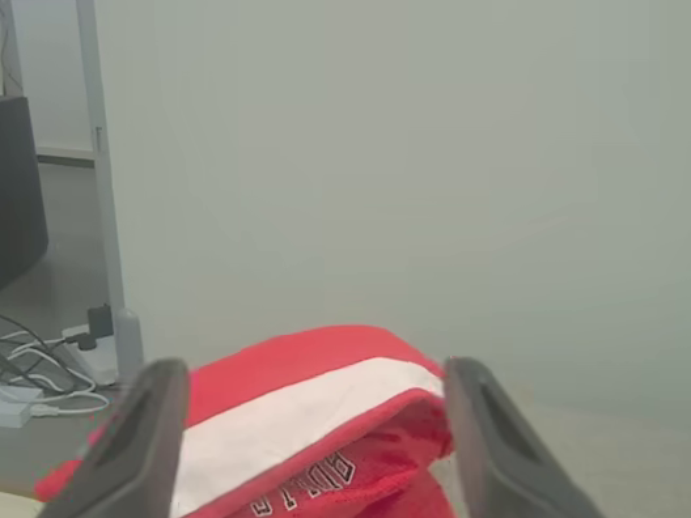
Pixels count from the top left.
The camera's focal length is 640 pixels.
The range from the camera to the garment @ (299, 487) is 11 inches.
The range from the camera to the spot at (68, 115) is 113 inches.
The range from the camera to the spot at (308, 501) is 11 inches.
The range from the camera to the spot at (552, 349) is 31 inches.
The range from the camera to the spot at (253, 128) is 32 inches.
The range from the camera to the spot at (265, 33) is 30 inches.
